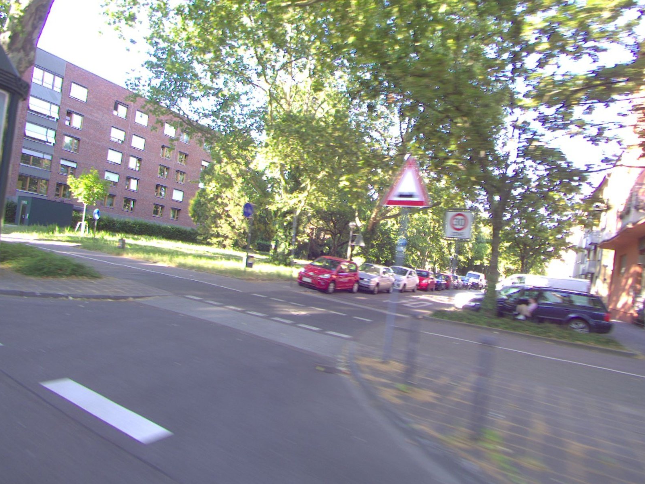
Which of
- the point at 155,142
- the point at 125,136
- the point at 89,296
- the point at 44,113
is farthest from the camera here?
the point at 155,142

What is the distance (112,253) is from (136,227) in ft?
112

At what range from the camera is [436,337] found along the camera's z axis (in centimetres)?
914

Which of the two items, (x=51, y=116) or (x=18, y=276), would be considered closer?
(x=18, y=276)

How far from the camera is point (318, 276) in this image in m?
16.7

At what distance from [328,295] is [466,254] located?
2659 inches

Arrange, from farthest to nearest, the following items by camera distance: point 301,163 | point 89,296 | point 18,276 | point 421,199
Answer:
point 301,163 > point 18,276 > point 89,296 > point 421,199

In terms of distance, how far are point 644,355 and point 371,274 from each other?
38.7 feet

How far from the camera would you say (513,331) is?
11.3m

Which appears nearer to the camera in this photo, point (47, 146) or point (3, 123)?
point (3, 123)

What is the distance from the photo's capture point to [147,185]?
203ft

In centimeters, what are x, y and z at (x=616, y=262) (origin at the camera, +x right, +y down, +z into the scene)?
(2029, 138, 2706)

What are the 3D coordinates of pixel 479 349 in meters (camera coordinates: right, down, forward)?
(3.29, 2.17, 8.22)

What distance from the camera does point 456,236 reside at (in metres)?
12.4

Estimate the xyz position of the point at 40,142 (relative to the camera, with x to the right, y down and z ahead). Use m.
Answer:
(-34.38, -11.61, 49.43)

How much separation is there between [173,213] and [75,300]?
6203 cm

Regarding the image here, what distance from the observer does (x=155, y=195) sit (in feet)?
208

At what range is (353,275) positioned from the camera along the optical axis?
18482 millimetres

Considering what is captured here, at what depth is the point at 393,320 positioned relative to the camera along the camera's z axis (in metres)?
11.5

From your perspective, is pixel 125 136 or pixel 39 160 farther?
pixel 125 136

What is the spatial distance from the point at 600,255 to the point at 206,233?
140 ft

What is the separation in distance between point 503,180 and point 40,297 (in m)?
12.6

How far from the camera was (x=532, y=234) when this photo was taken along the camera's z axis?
3577 centimetres
